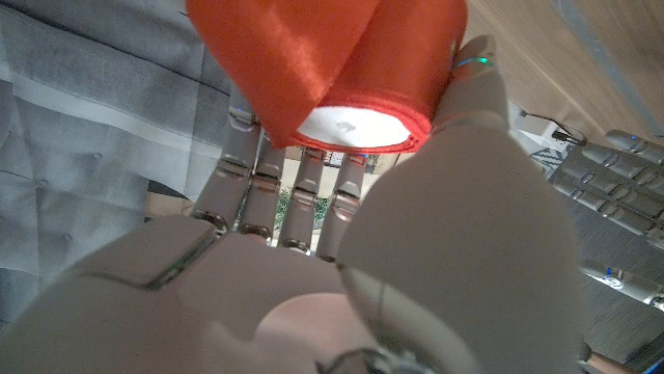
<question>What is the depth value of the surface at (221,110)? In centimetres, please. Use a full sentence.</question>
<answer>The depth of the surface at (221,110) is 41.8 centimetres.</answer>
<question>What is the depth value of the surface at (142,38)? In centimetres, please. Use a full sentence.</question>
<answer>The depth of the surface at (142,38) is 36.5 centimetres.</answer>
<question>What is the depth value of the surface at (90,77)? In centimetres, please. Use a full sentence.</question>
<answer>The depth of the surface at (90,77) is 36.4 centimetres.</answer>
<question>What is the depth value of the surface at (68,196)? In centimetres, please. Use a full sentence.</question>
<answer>The depth of the surface at (68,196) is 42.6 centimetres.</answer>
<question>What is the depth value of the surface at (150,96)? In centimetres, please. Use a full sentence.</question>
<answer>The depth of the surface at (150,96) is 39.4 centimetres.</answer>
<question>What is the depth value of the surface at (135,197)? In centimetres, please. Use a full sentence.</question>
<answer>The depth of the surface at (135,197) is 43.4 centimetres.</answer>
